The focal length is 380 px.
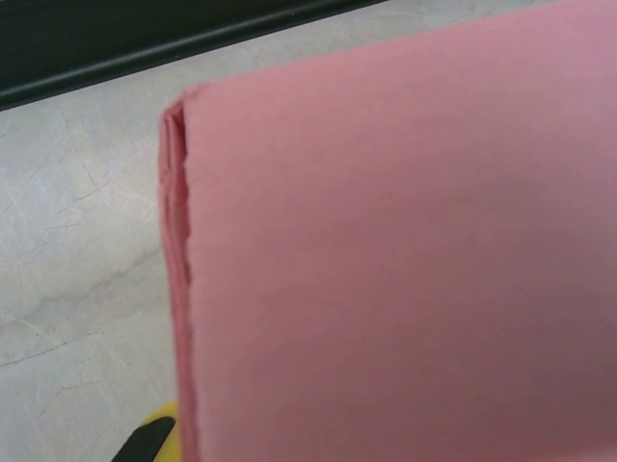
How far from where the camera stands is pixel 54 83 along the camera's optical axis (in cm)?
16.6

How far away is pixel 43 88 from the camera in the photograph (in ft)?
0.546

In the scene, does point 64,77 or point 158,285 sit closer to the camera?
point 158,285

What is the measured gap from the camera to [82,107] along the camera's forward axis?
6.56 inches

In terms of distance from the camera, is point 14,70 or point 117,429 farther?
point 14,70

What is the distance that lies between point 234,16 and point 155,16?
0.034 meters

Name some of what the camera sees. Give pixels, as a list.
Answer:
- pink panel [405, 250]

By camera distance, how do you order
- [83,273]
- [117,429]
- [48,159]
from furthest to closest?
[48,159]
[83,273]
[117,429]

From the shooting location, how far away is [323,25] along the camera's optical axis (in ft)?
0.588

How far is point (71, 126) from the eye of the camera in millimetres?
163

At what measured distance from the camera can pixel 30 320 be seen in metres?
0.131

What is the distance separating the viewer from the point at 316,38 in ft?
0.577

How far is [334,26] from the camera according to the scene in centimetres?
17.9

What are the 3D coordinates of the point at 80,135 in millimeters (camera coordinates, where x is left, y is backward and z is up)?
(95, -161, 42)

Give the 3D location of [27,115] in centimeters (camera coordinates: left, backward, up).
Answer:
(12.2, -16.6, 5.2)

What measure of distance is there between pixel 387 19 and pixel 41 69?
0.515 ft

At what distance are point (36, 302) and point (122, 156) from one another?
0.211 ft

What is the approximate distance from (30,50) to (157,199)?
83 millimetres
